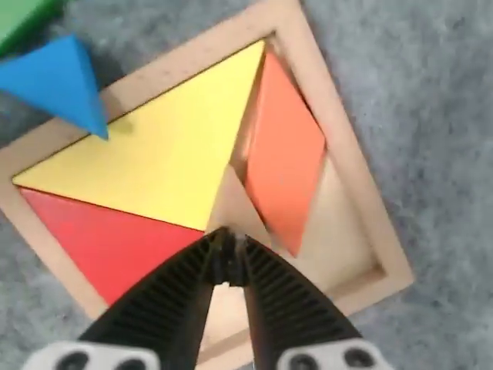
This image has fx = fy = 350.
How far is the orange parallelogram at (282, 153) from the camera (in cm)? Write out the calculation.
Physical span ≈ 2.7 cm
Endpoints: (248, 147), (322, 161)
Span in the image = √((322 - 248)² + (161 - 147)²) = 75 px
Depth = focal length × physical span / span in the image = 350 × 2.7 / 75 = 12.6 cm
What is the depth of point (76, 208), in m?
0.122
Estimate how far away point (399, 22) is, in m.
0.120
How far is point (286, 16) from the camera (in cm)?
10.9
